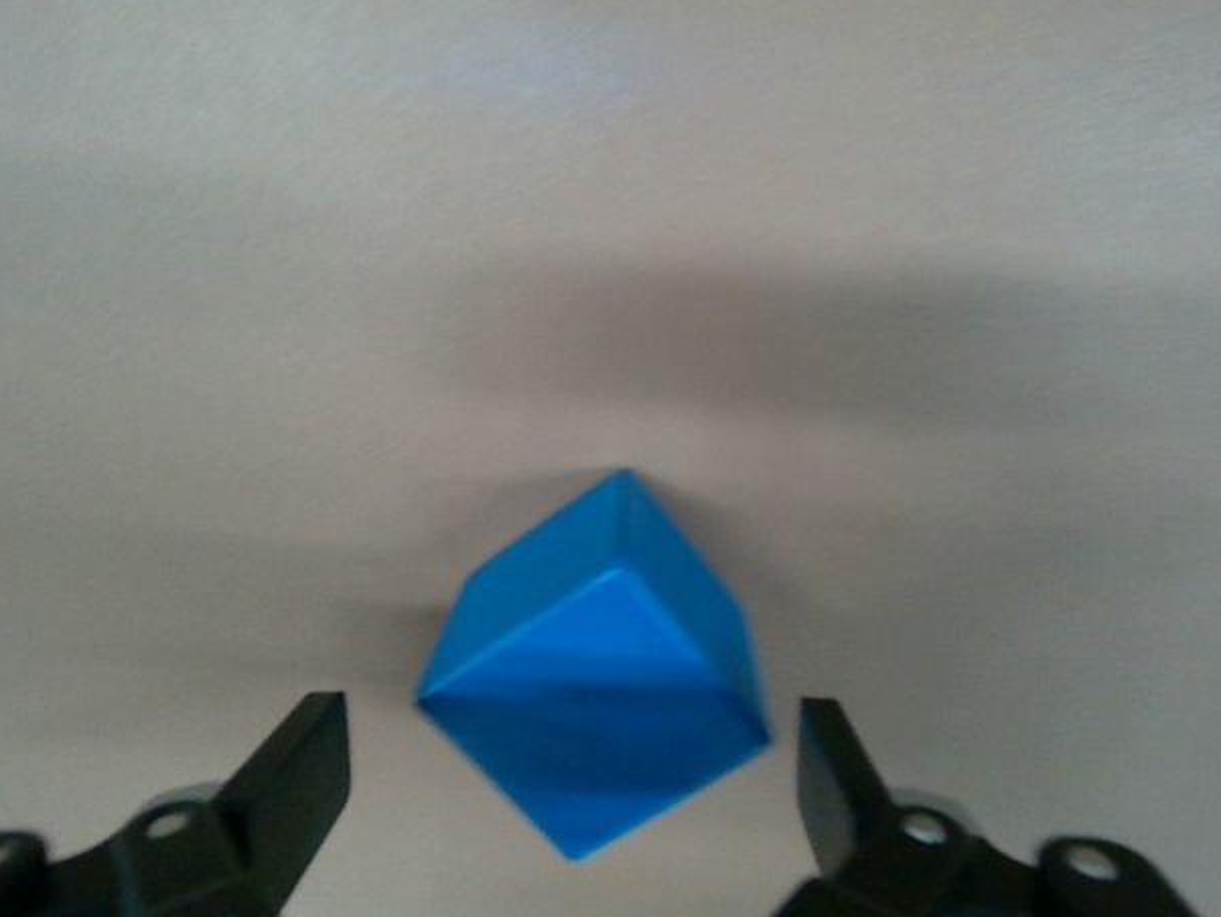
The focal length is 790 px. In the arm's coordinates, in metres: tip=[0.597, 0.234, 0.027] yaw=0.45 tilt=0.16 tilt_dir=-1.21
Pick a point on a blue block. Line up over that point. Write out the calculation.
Blue block: pixel (591, 674)
Going straight down, the gripper lands at: (582, 719)
Gap right in the picture ≈ 0.003 m
Gap up in the picture ≈ 0.022 m
Picture right, in the arm's axes = (cos(yaw), sin(yaw)) = (cos(0.45), sin(0.45)) = (0.900, 0.435)
Picture up, in the arm's axes = (-sin(yaw), cos(yaw)) = (-0.435, 0.900)
Move = gap right · picture right + gap up · picture up = 0.003 · (0.900, 0.435) + 0.022 · (-0.435, 0.900) = (-0.007, 0.021) m
New position = tip + move = (0.597, 0.234) + (-0.007, 0.021) = (0.590, 0.255) m
Distance to move = √((-0.007)² + 0.021²) = 0.022 m
Lined up to begin with (within 0.02 m)? 0.022 ≥ 0.02, so no
